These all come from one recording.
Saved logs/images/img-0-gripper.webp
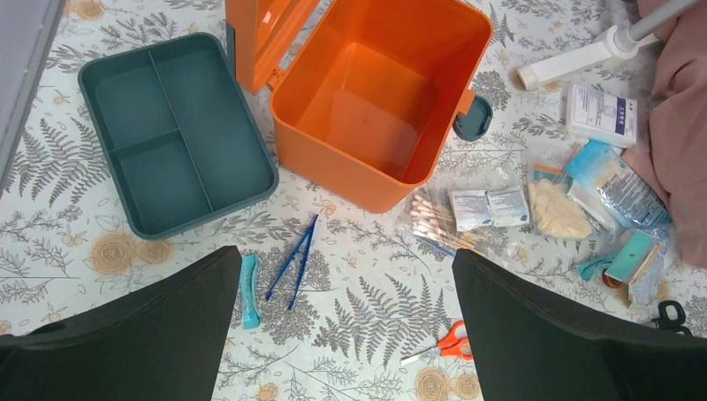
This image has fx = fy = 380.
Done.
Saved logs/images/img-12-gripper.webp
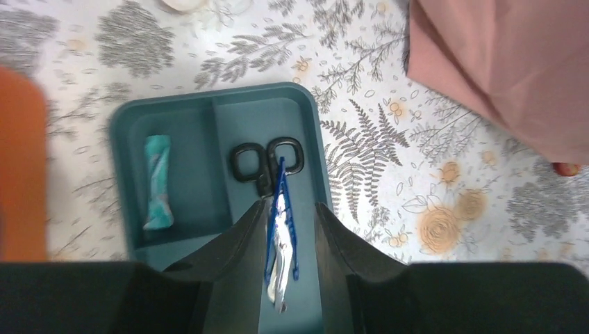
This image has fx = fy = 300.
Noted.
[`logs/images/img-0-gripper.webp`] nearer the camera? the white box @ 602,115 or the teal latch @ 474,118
the teal latch
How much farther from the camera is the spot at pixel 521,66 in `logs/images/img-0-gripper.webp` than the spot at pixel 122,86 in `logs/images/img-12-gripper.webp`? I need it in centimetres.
30.4 cm
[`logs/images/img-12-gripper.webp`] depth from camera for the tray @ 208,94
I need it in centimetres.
22.6 cm
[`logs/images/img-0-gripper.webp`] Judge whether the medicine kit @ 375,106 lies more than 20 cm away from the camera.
yes
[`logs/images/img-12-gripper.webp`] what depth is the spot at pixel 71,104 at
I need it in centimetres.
23.3 cm
